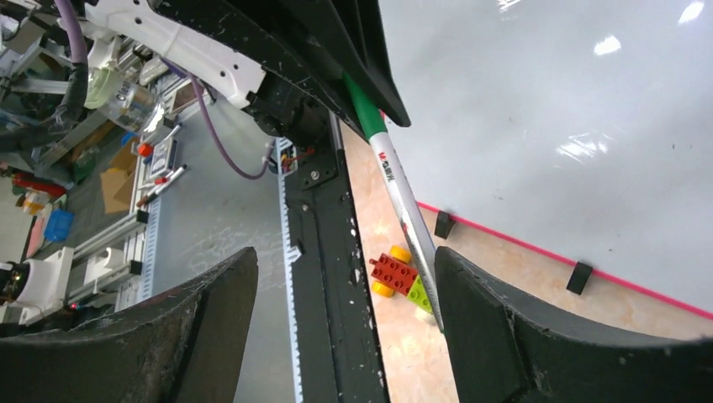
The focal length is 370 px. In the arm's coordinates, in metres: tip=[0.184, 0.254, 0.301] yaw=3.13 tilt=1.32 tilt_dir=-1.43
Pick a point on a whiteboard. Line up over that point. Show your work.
Whiteboard: pixel (556, 144)
Where the gripper would land: (490, 321)
Offset right in the picture: about 0.095 m
Offset up in the picture: about 0.148 m
Picture right, in the arm's axes = (cos(yaw), sin(yaw)) = (cos(3.13), sin(3.13)) = (-1.000, 0.012)
Picture up, in the arm's axes = (-sin(yaw), cos(yaw)) = (-0.012, -1.000)
Move = offset right * picture right + offset up * picture up = 0.095 * (-1.000, 0.012) + 0.148 * (-0.012, -1.000) = (-0.097, -0.147) m
New position = tip + move = (0.184, 0.254) + (-0.097, -0.147) = (0.087, 0.107) m
Length of the move = sqrt((-0.097)^2 + (-0.147)^2) = 0.176 m
Lined up before the move (within 0.02 m)? 0.176 >= 0.02, so no
